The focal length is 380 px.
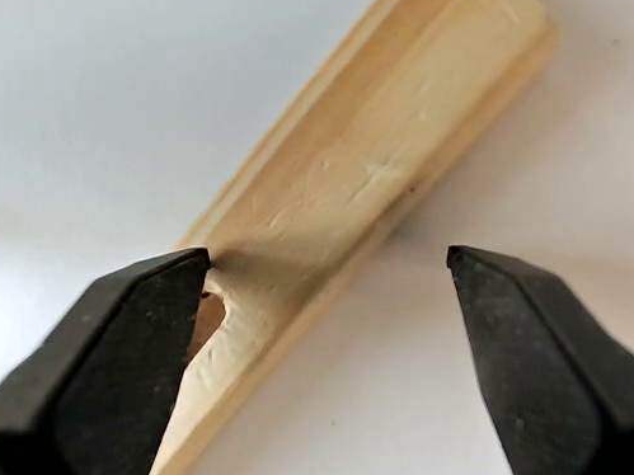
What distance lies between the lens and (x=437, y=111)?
0.093m

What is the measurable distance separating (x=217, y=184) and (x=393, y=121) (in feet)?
0.191

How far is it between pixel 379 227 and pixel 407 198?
0.035ft

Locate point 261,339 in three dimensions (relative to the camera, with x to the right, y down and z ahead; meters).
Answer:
(-0.014, 0.026, 0.101)

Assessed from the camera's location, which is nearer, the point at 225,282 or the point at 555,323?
the point at 555,323

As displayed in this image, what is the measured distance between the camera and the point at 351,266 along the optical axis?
0.100 metres

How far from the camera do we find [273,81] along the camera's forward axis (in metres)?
0.117

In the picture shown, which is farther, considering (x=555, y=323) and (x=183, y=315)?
(x=183, y=315)

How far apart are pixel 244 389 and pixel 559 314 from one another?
79 mm

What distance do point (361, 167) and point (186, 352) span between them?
6.0 centimetres

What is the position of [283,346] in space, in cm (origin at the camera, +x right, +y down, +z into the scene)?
(-0.9, 2.9, 10.4)

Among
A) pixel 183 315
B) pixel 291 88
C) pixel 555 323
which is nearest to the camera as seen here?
pixel 555 323

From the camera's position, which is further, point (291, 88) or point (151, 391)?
point (291, 88)

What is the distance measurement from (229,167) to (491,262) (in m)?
0.081

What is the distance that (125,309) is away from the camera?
2.66 inches

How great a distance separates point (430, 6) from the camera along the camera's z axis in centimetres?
9.4

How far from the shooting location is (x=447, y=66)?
0.093 metres

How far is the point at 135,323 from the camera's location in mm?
70

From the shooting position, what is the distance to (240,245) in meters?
0.104

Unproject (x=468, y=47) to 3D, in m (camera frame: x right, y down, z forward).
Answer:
(0.037, -0.046, 0.092)

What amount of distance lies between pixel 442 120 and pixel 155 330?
7.9cm

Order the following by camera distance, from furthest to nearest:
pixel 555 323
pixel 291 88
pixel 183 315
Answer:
pixel 291 88
pixel 183 315
pixel 555 323

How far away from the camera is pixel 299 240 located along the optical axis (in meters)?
0.100
